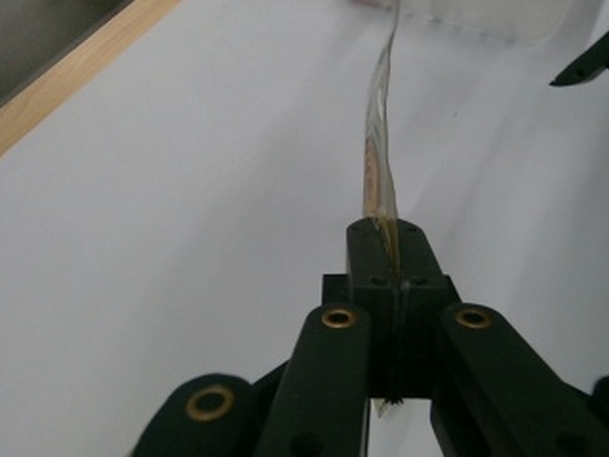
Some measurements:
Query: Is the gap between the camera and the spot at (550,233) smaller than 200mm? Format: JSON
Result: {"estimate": false}
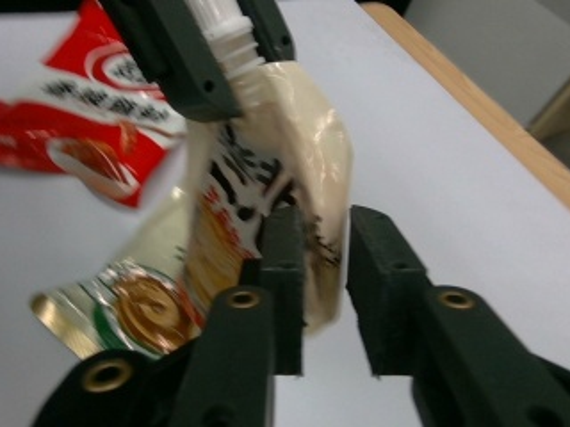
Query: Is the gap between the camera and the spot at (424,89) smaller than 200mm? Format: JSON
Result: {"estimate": false}
